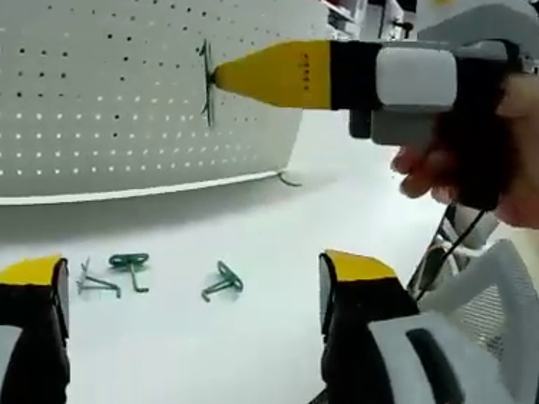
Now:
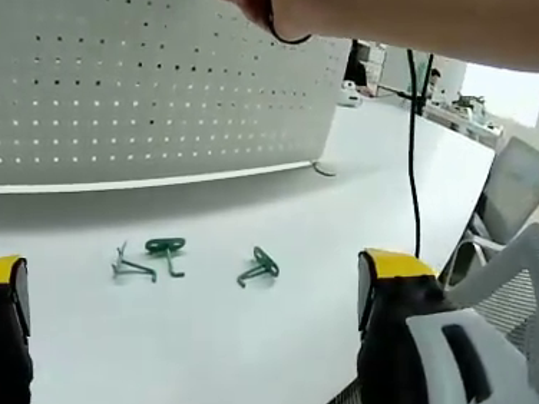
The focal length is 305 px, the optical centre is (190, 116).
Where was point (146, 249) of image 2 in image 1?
[110, 264]
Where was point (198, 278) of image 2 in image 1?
[163, 293]
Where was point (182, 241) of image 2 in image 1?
[146, 255]
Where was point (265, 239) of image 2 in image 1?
[229, 253]
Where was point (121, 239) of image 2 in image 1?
[84, 254]
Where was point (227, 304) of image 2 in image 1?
[193, 319]
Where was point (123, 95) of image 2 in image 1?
[86, 108]
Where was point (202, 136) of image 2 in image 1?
[166, 149]
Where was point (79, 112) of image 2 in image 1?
[42, 125]
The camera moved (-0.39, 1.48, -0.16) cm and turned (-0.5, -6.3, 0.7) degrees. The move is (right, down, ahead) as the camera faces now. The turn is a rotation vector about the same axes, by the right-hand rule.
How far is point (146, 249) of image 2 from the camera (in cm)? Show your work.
Match in image 1: (110, 264)
Lens distortion: too large to triangulate
Estimated depth ≈ 31.0 cm
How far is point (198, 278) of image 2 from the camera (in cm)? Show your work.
Match in image 1: (163, 293)
Lens distortion: too large to triangulate
Estimated depth ≈ 28.4 cm
